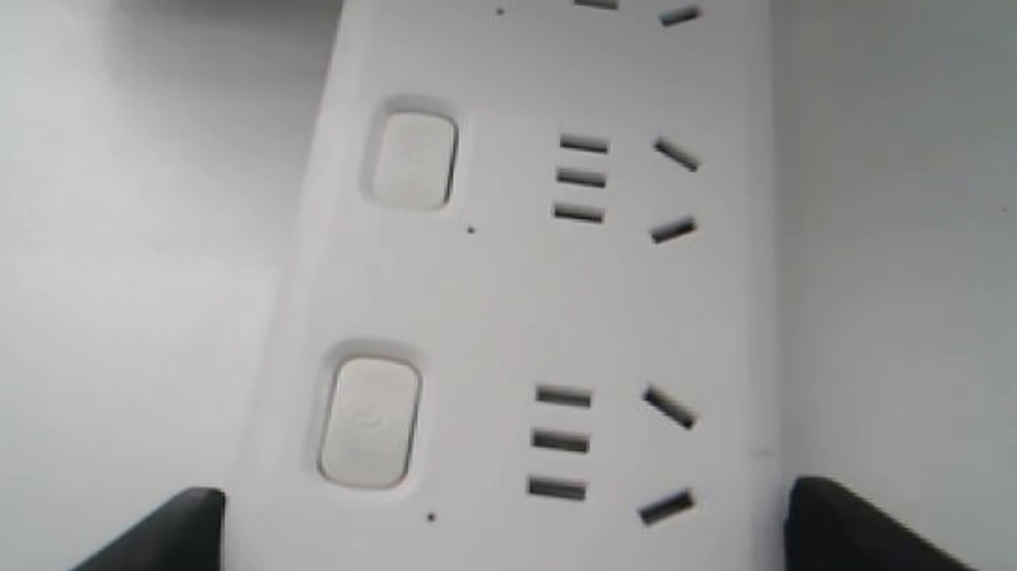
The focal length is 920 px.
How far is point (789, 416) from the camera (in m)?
0.156
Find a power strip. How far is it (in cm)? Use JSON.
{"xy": [506, 506], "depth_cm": 11.3}
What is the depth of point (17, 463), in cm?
14.1
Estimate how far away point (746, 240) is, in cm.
13.5
